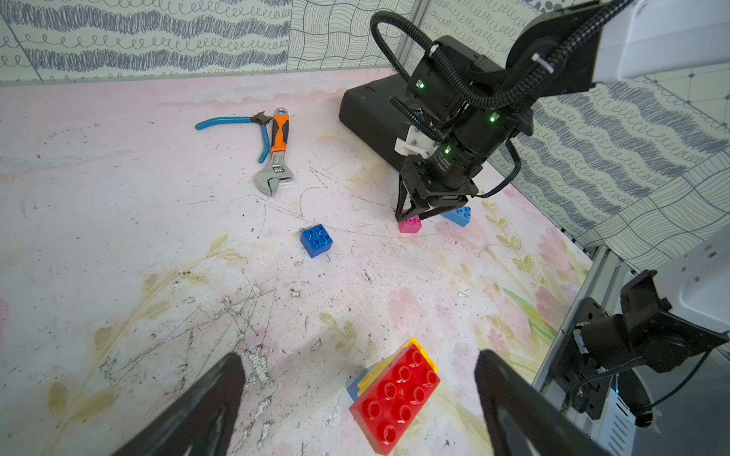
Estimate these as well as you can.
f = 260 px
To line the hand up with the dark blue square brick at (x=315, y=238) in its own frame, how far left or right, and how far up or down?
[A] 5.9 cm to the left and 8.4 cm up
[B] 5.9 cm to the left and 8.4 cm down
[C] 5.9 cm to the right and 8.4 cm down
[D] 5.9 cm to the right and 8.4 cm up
[B]
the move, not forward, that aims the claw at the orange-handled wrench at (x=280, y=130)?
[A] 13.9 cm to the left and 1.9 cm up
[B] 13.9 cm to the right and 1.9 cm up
[A]
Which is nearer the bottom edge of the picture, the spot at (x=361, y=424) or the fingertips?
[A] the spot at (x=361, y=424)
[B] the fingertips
[A]
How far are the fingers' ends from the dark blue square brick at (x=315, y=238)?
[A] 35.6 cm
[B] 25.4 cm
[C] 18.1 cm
[B]
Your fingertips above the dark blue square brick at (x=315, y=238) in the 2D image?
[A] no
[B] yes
[A]
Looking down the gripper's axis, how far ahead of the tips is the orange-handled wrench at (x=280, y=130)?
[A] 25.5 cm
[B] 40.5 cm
[B]
